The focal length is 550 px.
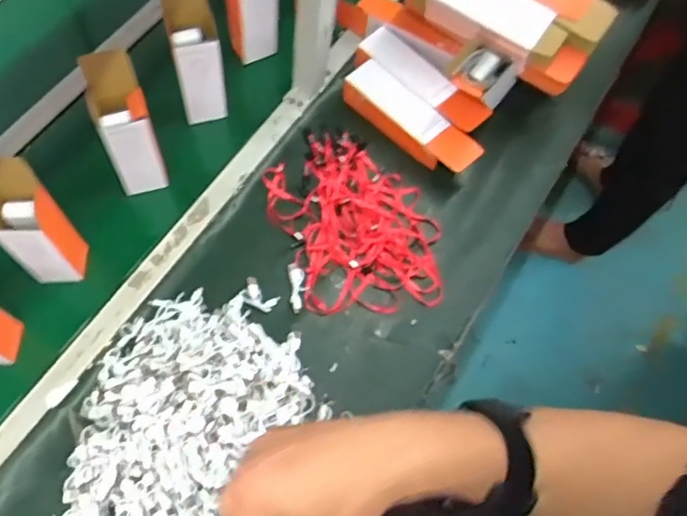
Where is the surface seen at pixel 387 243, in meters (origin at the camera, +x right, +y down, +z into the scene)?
(0.062, -0.023, 0.841)

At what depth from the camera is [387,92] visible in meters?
0.905

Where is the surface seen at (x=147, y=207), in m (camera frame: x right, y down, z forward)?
(-0.364, -0.094, 0.978)

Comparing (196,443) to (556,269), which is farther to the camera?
(556,269)

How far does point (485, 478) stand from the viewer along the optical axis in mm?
357

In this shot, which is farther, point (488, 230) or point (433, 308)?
point (488, 230)

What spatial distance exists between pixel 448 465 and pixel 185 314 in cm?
51.2

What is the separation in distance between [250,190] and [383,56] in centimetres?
32.5

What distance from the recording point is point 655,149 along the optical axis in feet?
4.748

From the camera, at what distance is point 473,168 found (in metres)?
0.958

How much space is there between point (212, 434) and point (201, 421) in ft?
0.071

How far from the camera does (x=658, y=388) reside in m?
1.626

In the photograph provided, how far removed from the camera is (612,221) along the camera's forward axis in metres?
1.736

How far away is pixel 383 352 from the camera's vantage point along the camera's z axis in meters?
0.795

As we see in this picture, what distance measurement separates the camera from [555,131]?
0.973m

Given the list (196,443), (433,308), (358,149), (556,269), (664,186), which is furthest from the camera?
(556,269)

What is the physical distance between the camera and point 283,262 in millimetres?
853

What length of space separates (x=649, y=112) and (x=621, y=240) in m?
0.456

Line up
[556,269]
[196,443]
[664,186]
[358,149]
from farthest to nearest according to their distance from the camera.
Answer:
[556,269] > [664,186] > [358,149] > [196,443]

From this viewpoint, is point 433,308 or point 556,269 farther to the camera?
point 556,269

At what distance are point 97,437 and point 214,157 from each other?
0.526m

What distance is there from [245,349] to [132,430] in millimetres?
180

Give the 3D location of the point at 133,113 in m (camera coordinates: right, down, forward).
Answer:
(-0.289, -0.199, 0.717)
